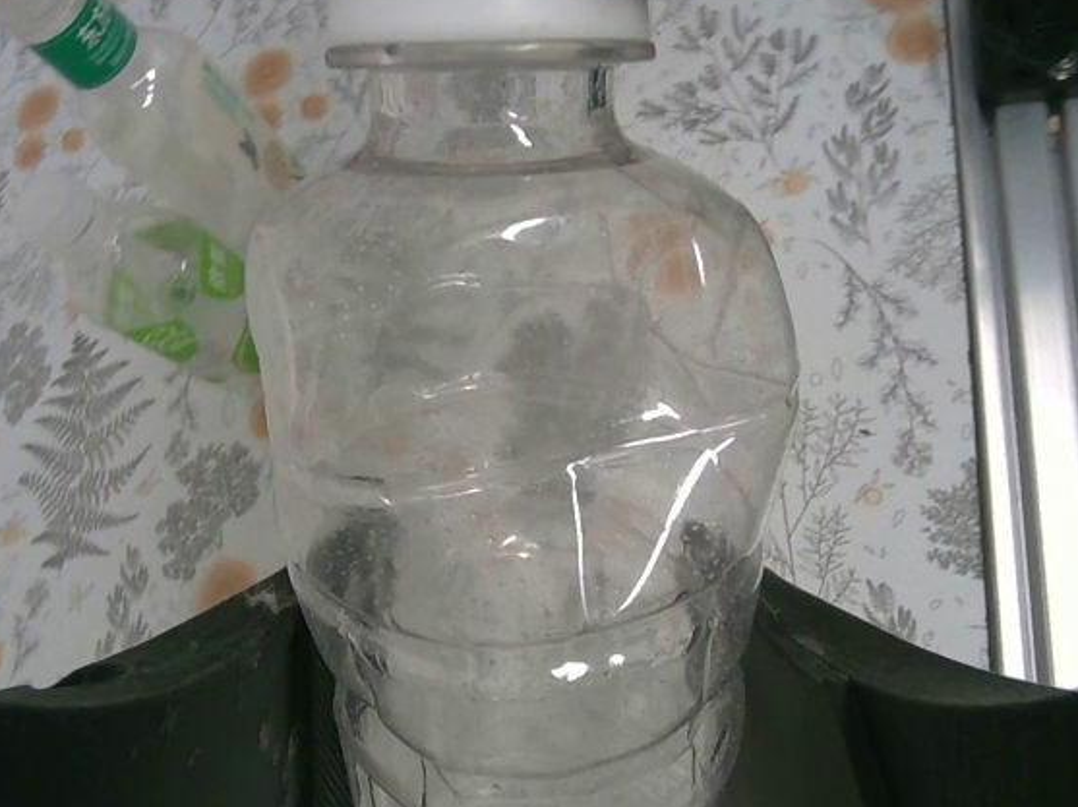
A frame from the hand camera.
**If this photo were rotated 180 degrees, which side would the bottle near (163, 113) be on, right or left?**
right

**Does the white cap near (53, 213) come before or after the image centre in a right-to-left scan?**
after

